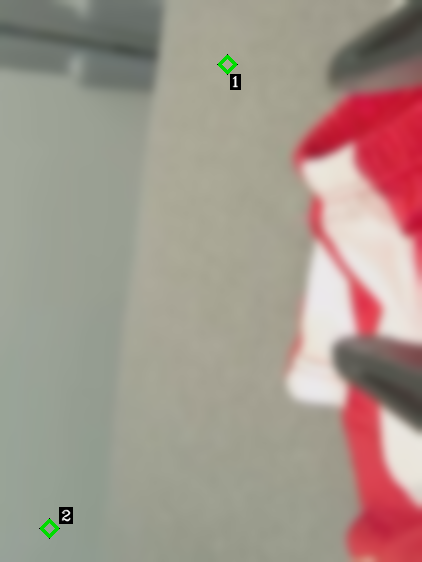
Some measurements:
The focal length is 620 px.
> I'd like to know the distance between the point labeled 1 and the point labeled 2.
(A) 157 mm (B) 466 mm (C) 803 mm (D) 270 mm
C
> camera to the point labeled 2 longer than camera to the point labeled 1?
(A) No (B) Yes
B
